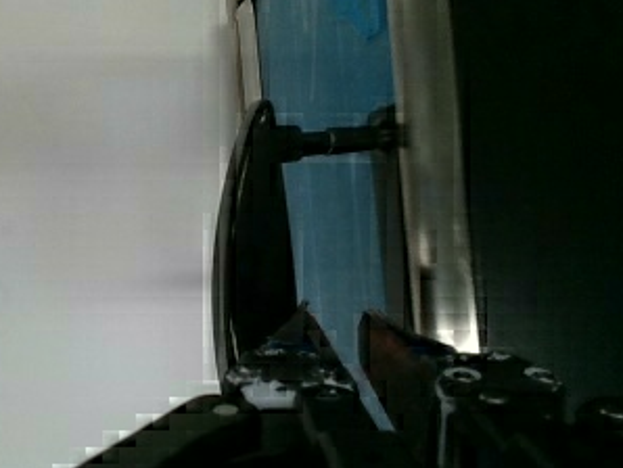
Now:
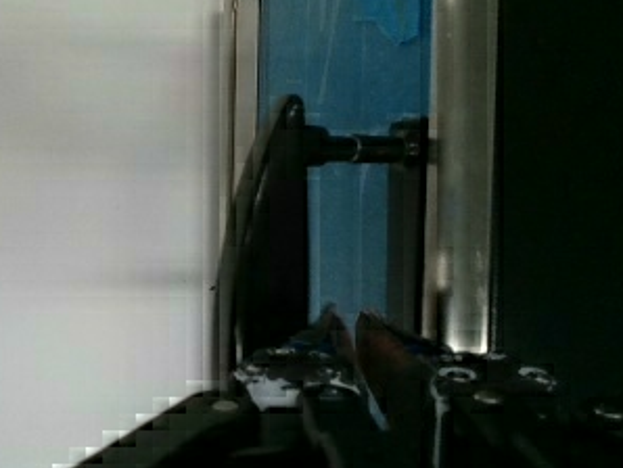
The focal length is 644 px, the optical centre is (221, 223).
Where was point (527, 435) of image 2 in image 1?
on the gripper
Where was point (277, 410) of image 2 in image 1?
on the gripper
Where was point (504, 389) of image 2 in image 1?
on the gripper
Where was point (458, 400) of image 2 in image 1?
on the gripper
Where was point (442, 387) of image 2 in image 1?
on the gripper
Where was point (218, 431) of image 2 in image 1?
on the gripper
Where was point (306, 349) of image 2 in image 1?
on the gripper
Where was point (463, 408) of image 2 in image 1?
on the gripper
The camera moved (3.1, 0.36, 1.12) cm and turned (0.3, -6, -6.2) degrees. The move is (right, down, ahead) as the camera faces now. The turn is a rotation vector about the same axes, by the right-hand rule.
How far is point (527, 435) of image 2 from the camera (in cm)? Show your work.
Same point in image 1: it moves with the camera, so can't triangulate
Depth: about 10.3 cm
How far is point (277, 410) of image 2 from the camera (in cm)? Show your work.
Same point in image 1: it moves with the camera, so can't triangulate
Depth: about 10.9 cm
